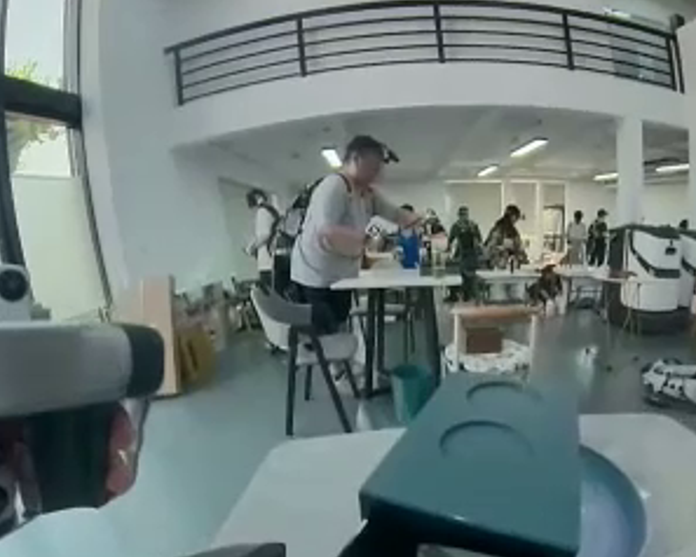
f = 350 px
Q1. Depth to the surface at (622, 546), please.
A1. Around 20.7 centimeters

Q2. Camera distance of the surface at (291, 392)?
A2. Around 179.5 centimeters

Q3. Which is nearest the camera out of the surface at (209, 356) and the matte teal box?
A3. The matte teal box

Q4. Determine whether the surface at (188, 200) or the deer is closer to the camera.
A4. I don't see a deer.

